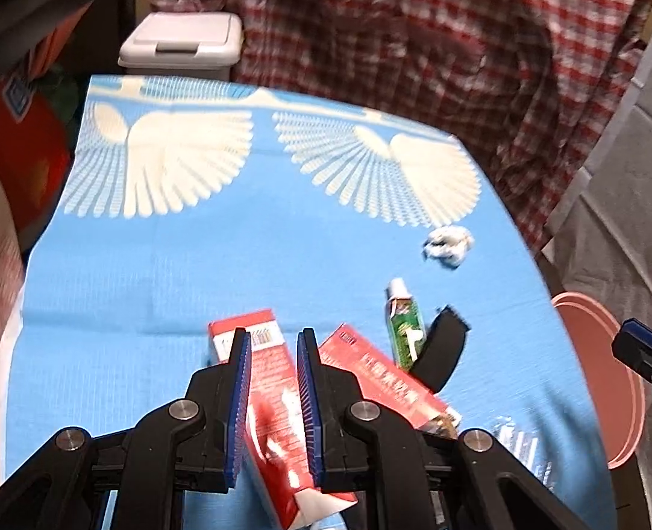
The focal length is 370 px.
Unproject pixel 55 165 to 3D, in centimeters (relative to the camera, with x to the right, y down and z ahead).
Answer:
(-39.5, -14.5, 42.6)

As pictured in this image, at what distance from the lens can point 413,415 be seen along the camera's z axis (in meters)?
0.213

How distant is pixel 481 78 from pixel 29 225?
2.514 feet

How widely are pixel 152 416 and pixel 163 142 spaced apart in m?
0.323

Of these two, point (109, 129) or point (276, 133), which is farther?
point (276, 133)

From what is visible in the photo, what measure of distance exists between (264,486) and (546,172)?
2.209ft

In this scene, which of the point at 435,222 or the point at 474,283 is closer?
the point at 474,283

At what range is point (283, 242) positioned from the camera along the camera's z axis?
303 mm

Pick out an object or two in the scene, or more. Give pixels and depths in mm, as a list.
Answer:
- white lidded bin (184,40): 462 mm
- plaid shirt (396,3): 552 mm
- blue cloth (215,263): 269 mm
- crumpled white tissue (448,246): 338 mm
- green tube (404,324): 280 mm

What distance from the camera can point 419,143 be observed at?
45.6cm

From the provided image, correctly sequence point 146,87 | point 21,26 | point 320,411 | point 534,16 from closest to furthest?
point 320,411, point 21,26, point 146,87, point 534,16

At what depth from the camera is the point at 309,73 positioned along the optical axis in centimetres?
71.7

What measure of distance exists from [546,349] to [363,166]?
268 millimetres

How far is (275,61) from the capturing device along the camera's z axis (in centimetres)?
68.8

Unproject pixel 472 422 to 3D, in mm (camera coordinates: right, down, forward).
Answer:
(111, 116, 242)

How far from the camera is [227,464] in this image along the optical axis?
2.56 inches

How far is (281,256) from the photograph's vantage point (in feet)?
0.961

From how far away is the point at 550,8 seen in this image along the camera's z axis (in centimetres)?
39.7
